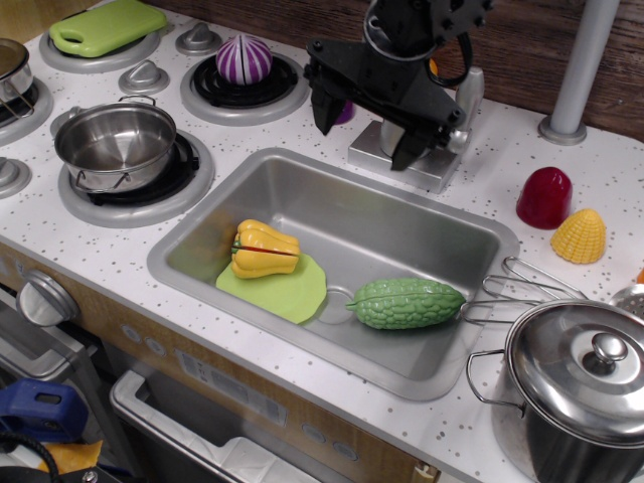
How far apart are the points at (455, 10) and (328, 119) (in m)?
0.13
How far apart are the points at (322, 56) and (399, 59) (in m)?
0.07
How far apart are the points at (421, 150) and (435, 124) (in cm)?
1.9
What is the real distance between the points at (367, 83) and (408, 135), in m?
0.04
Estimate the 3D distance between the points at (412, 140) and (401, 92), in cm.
3.7
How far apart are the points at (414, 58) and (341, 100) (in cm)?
10.4
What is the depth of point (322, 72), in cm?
37.2
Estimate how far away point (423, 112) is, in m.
0.35
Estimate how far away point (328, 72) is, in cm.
36.9
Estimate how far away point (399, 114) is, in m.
0.37
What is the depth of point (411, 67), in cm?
32.2
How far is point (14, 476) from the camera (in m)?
0.26
